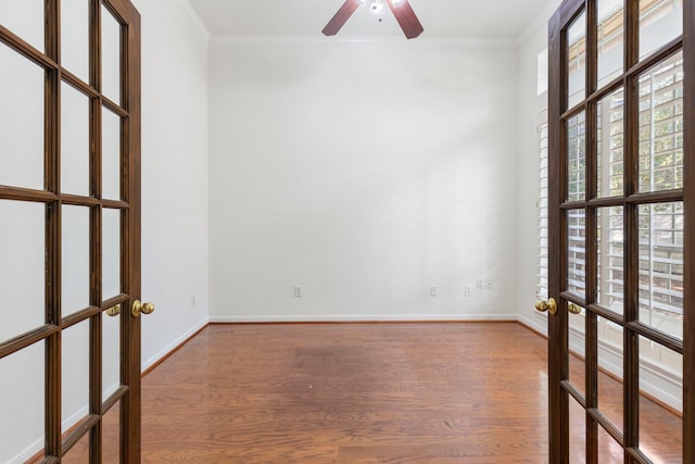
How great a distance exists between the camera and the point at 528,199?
3.36 metres

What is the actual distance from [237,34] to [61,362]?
3.60 m

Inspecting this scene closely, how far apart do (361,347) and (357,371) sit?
0.45 m

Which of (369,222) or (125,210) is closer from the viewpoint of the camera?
(125,210)

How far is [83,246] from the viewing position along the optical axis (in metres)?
0.88

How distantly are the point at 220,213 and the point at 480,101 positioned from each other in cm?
312

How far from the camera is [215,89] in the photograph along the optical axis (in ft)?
11.3

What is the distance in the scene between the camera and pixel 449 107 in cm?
354

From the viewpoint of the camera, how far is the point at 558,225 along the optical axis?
1.17m

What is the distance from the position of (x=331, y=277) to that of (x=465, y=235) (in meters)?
1.56

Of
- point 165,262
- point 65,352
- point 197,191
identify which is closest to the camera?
point 65,352

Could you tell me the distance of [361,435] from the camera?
168cm

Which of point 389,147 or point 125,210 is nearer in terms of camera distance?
point 125,210

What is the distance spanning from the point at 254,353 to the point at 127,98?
7.23 feet

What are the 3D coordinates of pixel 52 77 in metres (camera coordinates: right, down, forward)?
(-0.70, -0.37, 0.76)

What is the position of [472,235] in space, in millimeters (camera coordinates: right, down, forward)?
(1399, 36, 3561)

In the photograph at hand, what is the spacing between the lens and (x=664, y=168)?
762 mm

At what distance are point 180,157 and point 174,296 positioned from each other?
1239mm

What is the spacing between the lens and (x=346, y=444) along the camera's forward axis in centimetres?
161

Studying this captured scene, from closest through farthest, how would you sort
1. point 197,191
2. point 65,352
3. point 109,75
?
point 65,352 → point 109,75 → point 197,191

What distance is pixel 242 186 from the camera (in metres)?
3.50

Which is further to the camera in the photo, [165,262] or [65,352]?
[165,262]

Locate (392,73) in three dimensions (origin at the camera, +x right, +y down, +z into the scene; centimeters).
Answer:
(50, -175, 352)
